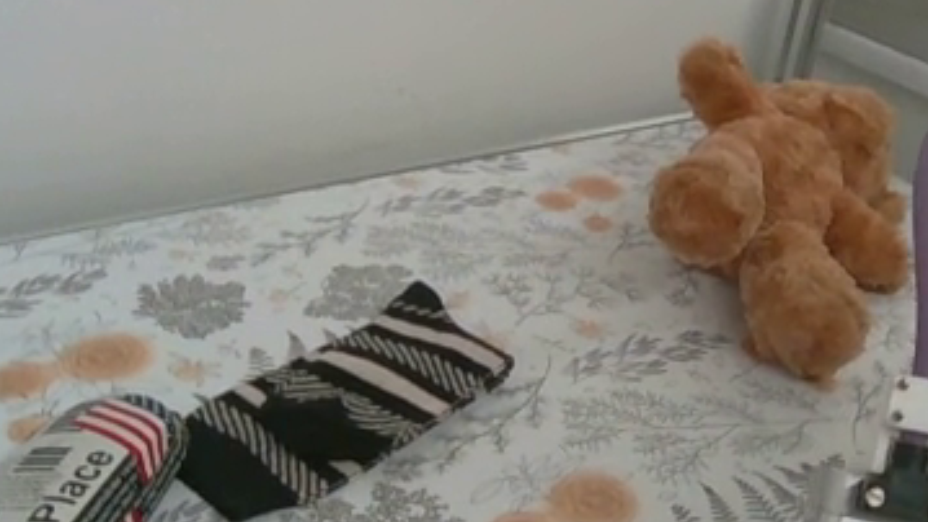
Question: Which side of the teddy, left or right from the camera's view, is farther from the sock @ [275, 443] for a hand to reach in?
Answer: right

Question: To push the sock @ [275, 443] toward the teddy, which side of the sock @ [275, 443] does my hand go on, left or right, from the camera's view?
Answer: left

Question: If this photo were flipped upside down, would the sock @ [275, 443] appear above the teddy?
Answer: yes

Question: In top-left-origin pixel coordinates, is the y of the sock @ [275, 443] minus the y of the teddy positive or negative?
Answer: positive

